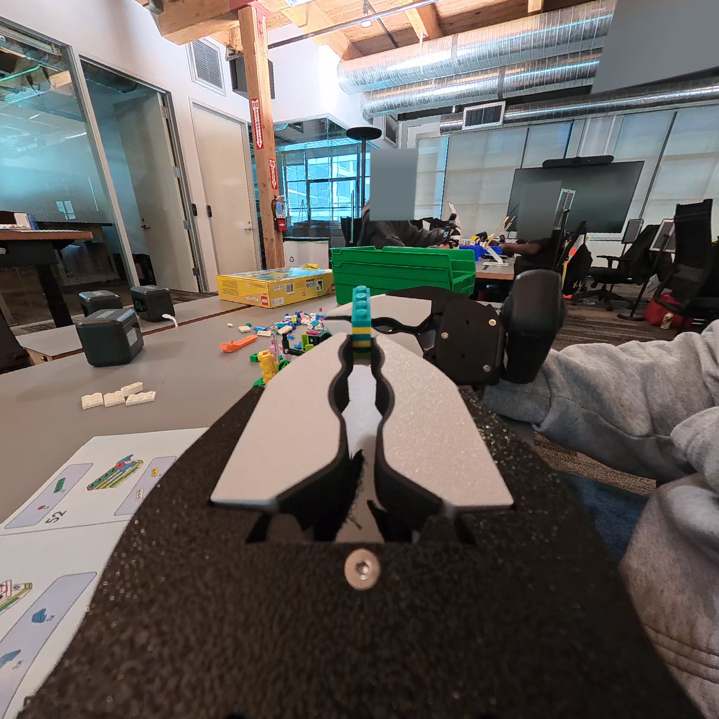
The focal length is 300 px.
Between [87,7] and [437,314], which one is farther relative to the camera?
[87,7]

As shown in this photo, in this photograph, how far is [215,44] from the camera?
3.951m

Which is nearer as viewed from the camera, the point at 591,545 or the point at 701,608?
the point at 591,545

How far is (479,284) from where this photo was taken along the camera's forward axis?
192.5cm

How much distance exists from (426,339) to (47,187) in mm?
4320

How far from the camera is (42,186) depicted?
2.845 metres

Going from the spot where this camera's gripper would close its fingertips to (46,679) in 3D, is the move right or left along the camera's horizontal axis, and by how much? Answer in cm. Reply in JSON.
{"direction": "left", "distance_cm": 4.4}

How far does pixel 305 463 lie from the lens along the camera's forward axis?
7.1 cm

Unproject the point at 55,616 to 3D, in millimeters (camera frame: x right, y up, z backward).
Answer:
(-130, -110, -130)

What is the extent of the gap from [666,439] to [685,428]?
33mm

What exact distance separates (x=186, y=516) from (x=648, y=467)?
361 mm

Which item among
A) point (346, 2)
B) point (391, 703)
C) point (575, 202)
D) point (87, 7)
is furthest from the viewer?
point (575, 202)

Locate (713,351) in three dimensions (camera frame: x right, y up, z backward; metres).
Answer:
(0.285, 0.007, -0.243)

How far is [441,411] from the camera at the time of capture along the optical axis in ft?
0.283

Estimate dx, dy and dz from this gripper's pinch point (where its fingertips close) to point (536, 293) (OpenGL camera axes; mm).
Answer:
(101, 28, -28)

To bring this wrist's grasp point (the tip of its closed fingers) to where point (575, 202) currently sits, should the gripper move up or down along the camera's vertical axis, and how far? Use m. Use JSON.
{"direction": "up", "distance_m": 2.387}

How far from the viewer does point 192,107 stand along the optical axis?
3.890 m

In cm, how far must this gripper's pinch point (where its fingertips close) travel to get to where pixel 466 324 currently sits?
14.2

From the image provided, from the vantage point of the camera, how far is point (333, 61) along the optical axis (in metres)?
4.270

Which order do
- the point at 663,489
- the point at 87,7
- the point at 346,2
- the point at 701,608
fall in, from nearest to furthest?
the point at 701,608, the point at 663,489, the point at 87,7, the point at 346,2

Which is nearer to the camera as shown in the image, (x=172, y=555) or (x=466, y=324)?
(x=172, y=555)

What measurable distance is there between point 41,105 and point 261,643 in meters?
4.613

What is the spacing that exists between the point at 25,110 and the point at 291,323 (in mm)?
4136

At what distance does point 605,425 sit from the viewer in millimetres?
269

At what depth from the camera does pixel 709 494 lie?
7.28 inches

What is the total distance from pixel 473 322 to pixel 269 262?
397.7 centimetres

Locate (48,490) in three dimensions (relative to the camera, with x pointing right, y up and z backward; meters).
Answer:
(-0.211, -0.089, -0.205)
